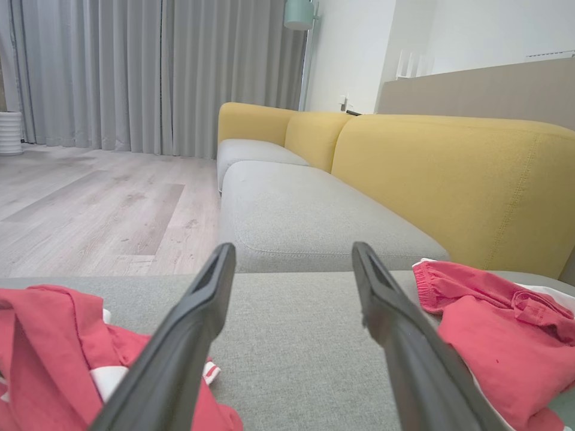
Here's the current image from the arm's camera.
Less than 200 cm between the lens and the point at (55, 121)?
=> no
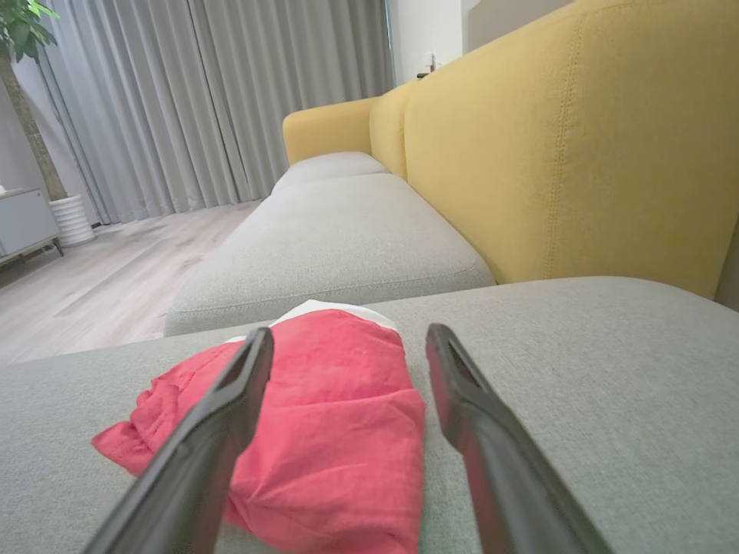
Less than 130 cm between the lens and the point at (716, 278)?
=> yes
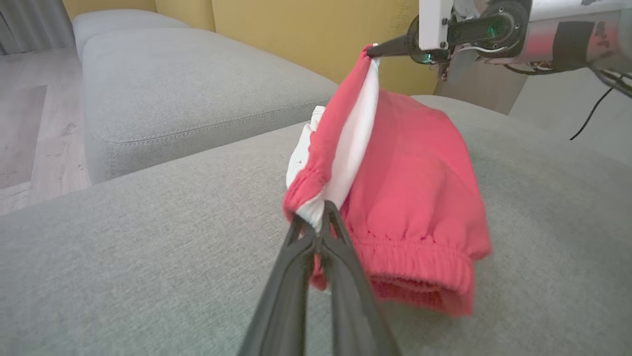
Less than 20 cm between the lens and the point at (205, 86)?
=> no
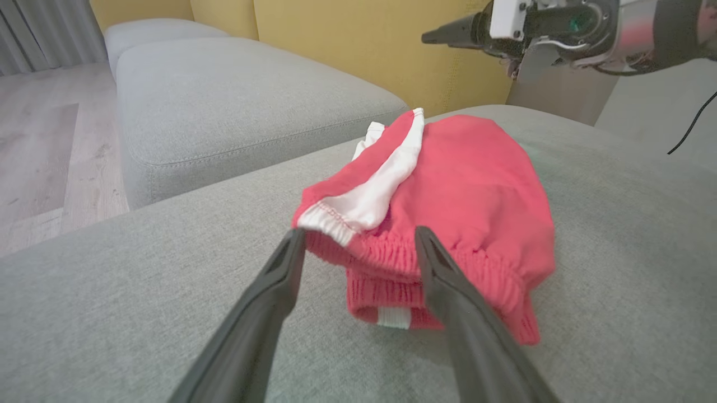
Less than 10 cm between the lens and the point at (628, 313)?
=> no
